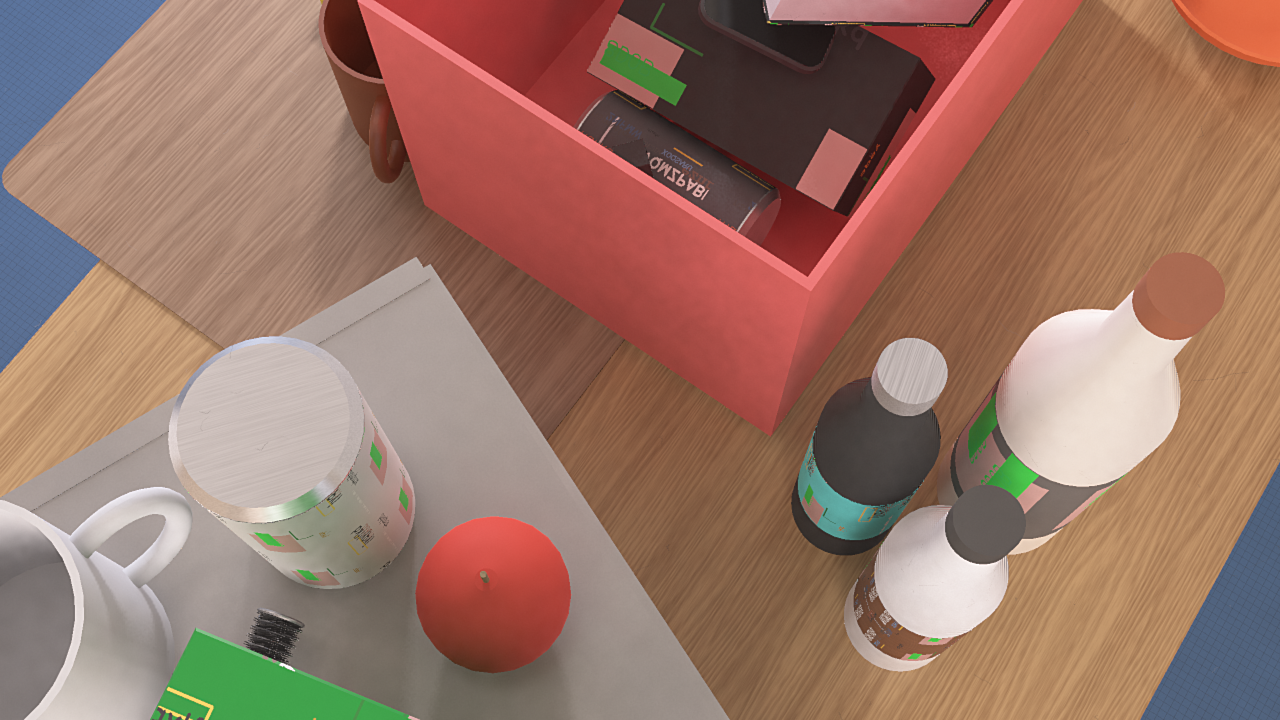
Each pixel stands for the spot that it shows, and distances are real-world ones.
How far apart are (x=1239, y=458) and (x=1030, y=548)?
141 mm

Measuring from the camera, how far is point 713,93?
2.688 feet

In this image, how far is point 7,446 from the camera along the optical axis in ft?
2.760

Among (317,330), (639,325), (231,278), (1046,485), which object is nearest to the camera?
(317,330)

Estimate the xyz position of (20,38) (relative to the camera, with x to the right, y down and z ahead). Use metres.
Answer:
(-0.773, -0.401, 1.781)

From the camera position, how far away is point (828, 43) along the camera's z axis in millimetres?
793

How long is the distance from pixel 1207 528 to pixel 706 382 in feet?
0.984

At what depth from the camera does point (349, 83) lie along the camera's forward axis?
0.829 m

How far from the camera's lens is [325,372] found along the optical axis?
1.590ft

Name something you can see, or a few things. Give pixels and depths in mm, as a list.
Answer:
- can (293, 461): 474 mm
- bottle (871, 450): 663 mm

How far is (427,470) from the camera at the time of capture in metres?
0.599

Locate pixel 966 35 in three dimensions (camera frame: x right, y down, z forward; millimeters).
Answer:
(212, -211, 928)

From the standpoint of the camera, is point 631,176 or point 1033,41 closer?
point 631,176

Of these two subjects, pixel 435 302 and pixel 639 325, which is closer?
pixel 435 302

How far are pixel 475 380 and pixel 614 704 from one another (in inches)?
5.87

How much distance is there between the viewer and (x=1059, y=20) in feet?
2.906

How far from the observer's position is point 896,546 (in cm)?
66.5

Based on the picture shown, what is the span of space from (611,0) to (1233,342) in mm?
446
